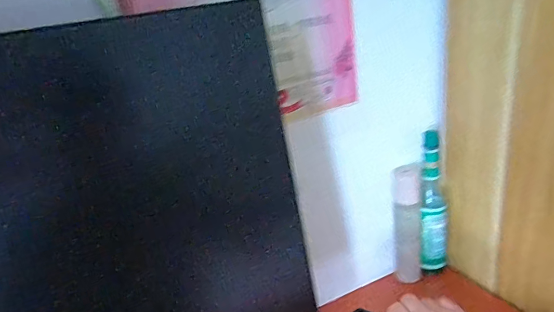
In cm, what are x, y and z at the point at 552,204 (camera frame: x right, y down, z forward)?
(34.2, 6.0, 51.7)

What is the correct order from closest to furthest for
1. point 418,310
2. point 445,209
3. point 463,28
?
point 418,310, point 463,28, point 445,209

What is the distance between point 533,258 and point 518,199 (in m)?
0.083

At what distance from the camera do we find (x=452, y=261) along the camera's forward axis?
66.6cm

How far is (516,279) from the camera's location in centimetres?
58.8

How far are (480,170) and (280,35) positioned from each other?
342 mm

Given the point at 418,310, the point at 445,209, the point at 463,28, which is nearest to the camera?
the point at 418,310

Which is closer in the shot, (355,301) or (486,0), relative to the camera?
(486,0)

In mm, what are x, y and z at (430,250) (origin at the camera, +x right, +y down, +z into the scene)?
(242, 150, 659)

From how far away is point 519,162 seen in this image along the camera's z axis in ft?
1.758

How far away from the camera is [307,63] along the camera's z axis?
0.519 meters

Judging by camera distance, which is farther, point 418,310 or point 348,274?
point 348,274

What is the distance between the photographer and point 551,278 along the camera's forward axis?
54.6 centimetres

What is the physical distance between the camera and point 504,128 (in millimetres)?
541

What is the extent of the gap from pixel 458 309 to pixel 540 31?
1.082 feet

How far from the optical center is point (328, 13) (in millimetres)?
510

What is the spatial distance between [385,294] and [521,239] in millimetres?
204

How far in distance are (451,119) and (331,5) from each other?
10.10 inches

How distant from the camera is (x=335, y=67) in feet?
1.767

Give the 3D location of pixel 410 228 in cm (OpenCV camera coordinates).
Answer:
(20.7, 11.2, 64.7)

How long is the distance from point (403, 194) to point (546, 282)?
0.703 ft

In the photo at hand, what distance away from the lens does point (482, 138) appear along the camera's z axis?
0.576 metres

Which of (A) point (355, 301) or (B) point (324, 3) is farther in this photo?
(A) point (355, 301)
